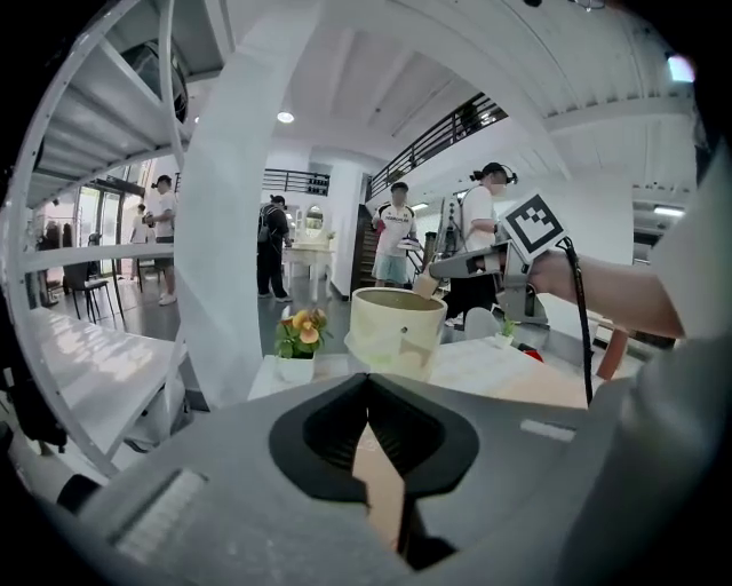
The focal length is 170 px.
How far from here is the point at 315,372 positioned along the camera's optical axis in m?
0.348

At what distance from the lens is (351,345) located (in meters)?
0.302

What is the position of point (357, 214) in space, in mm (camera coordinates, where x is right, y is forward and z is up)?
(-119, 2475, 1156)

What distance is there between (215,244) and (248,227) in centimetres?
15.5

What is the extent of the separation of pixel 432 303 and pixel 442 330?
70 mm

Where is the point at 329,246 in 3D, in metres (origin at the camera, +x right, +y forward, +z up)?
(-0.589, 2.793, 0.742)

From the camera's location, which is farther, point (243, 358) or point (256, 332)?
point (256, 332)

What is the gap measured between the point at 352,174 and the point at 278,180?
3.984 m

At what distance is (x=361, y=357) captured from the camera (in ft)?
0.919

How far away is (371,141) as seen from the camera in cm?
435.4

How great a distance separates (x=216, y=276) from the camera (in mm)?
419

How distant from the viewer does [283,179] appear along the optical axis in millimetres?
4855

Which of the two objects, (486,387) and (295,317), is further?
(486,387)

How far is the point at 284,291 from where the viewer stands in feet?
8.193

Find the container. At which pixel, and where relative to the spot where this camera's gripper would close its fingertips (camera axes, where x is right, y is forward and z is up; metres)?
[395,330], offset (0.035, 0.135, -0.003)

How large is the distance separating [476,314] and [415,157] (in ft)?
14.035

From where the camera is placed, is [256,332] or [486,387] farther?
[256,332]

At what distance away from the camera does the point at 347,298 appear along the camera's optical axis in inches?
107.15
